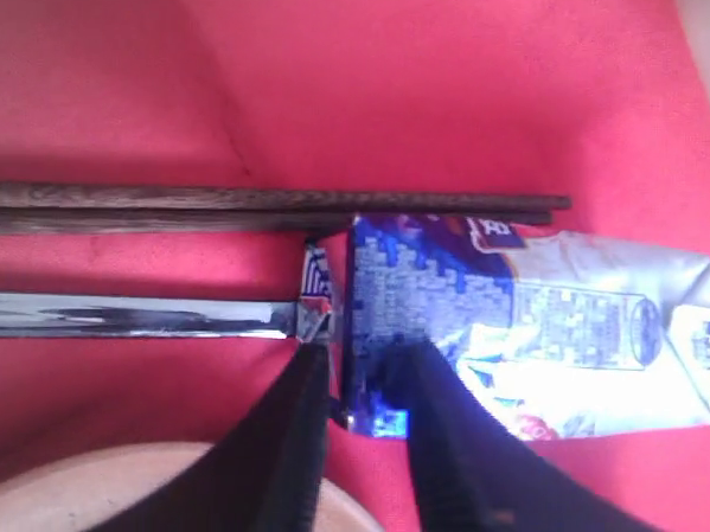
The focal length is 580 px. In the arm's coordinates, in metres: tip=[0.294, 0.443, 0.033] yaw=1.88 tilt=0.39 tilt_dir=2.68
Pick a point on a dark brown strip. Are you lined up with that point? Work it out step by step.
Dark brown strip: pixel (5, 194)
Going straight down, the gripper lands at: (372, 389)
Error right in the image ≈ -0.076 m
Error up in the image ≈ 0.038 m
Image right, in the arm's axes = (cos(yaw), sin(yaw)) = (cos(1.88), sin(1.88)) = (-0.304, 0.953)
Image up, in the arm's axes = (-sin(yaw), cos(yaw)) = (-0.953, -0.304)
Move = error right * image right + error up * image up = -0.076 * (-0.304, 0.953) + 0.038 * (-0.953, -0.304) = (-0.013, -0.084) m
New position = tip + move = (0.294, 0.443) + (-0.013, -0.084) = (0.281, 0.359) m
Length of the move = sqrt((-0.013)^2 + (-0.084)^2) = 0.085 m
Lined up (within 0.02 m)? 0.085 >= 0.02, so no
